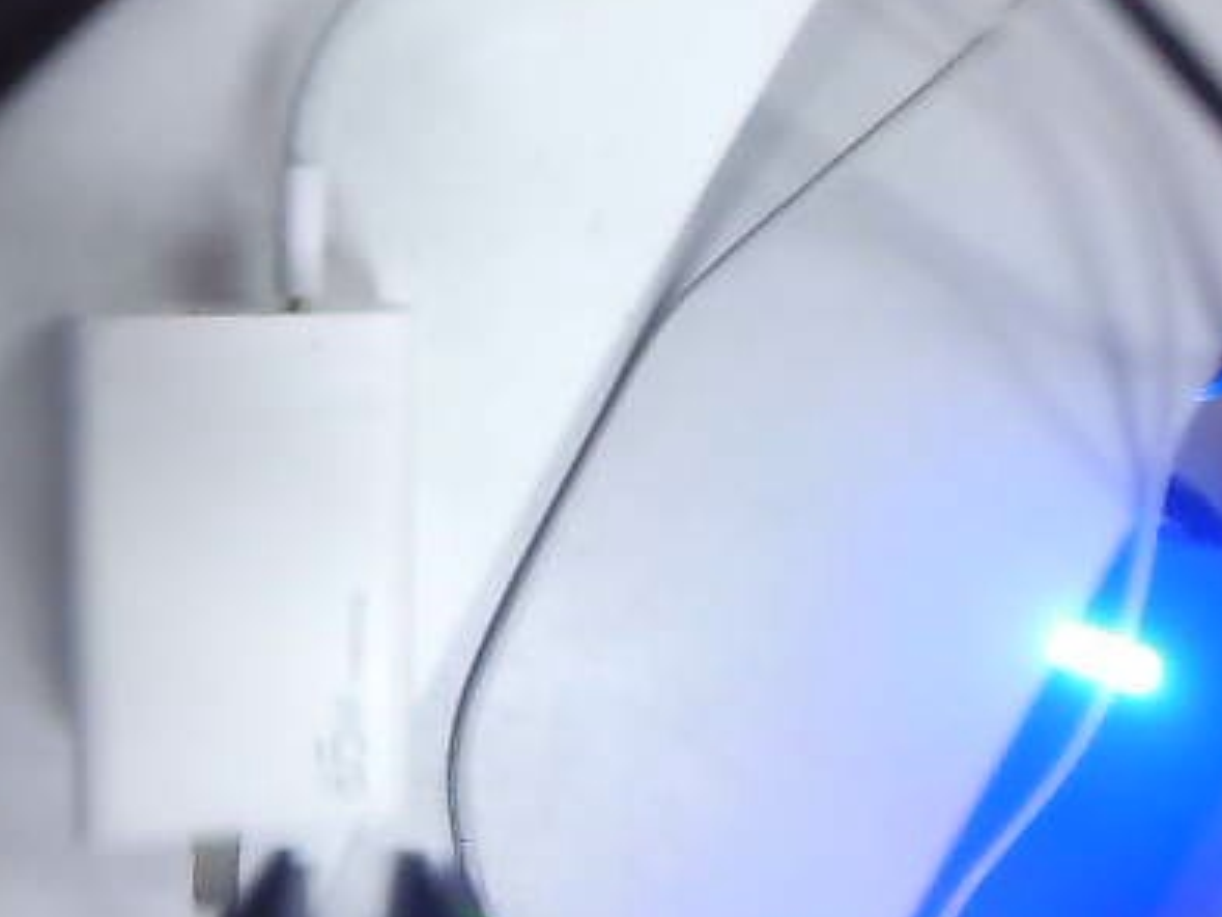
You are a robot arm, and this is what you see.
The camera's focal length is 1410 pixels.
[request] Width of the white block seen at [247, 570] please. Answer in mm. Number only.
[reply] 43
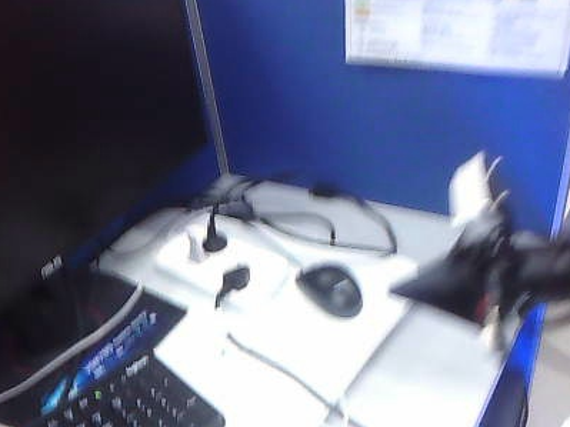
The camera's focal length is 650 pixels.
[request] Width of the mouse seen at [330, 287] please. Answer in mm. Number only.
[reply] 57
